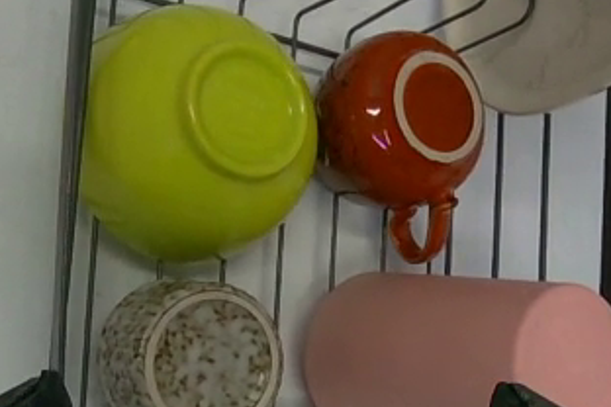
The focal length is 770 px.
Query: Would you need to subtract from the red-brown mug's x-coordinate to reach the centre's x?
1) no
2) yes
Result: 2
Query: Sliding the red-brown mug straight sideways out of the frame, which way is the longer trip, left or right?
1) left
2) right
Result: 1
